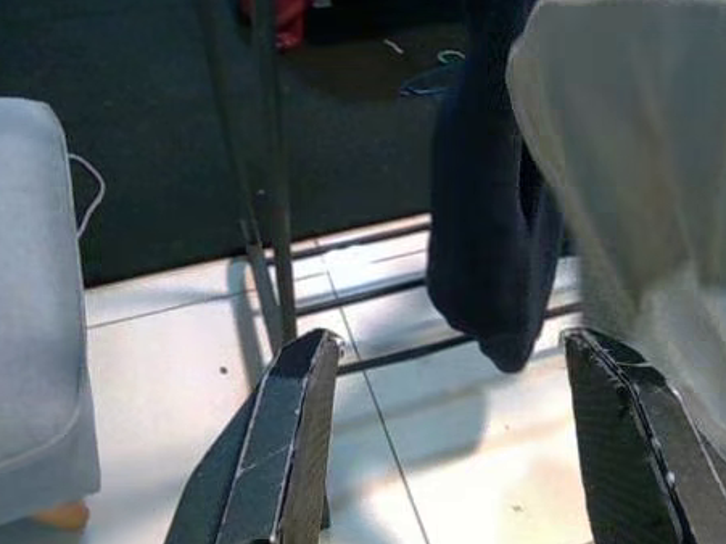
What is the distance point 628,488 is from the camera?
0.078 metres

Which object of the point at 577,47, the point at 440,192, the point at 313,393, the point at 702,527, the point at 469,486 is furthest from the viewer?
the point at 469,486

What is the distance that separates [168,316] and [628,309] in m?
0.929

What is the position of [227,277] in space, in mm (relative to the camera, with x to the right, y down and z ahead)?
(-233, 9, 1148)

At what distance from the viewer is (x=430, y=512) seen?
866 mm

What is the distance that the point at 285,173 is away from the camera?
559 mm

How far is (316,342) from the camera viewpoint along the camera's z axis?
0.322 feet

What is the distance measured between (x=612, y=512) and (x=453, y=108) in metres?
0.411

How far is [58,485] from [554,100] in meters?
0.607

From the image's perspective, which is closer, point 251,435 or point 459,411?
point 251,435

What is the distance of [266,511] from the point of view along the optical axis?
7.0 centimetres

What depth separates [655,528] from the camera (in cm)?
7.0

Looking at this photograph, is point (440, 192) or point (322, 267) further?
point (322, 267)

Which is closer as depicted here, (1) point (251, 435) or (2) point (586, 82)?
(1) point (251, 435)

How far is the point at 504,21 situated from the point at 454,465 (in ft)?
2.202

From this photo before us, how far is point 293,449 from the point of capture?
77mm

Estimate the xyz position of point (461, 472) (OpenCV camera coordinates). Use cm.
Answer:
(13.8, 28.1, 90.5)

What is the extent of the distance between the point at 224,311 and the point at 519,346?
0.567m

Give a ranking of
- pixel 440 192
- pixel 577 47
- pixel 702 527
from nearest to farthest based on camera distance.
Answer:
pixel 702 527 → pixel 577 47 → pixel 440 192

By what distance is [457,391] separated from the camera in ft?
3.261

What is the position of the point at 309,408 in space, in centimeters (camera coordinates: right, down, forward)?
(-0.7, 1.8, 8.6)

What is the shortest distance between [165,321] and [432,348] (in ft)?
1.426

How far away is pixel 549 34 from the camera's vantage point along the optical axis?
271 millimetres
